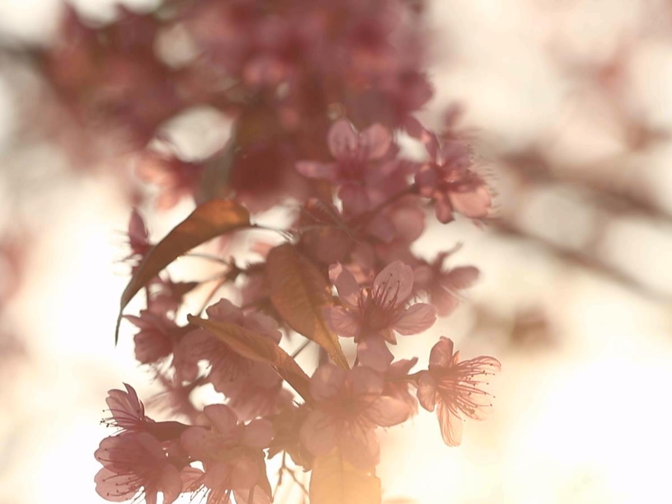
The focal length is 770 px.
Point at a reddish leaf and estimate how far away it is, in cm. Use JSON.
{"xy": [185, 242], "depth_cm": 18.2}
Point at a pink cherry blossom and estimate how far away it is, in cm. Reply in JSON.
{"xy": [231, 461], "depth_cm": 16.9}
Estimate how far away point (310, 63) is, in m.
0.261
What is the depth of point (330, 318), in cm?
17.2
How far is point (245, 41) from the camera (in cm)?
26.9
